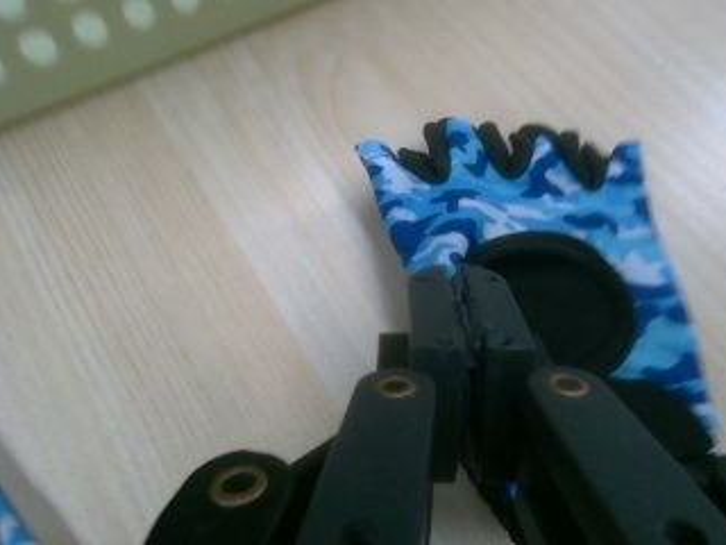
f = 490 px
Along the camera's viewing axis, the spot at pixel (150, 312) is 14.0 cm out.
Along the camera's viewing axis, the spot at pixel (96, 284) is 14.4 cm out.
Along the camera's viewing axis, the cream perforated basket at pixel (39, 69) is 15.4 cm out.
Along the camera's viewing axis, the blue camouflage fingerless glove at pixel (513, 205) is 13.6 cm out.
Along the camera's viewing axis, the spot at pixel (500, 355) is 7.4 cm out.
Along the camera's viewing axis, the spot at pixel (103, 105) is 17.1 cm out.
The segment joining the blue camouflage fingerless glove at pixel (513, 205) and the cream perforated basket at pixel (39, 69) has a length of 14.5 cm.
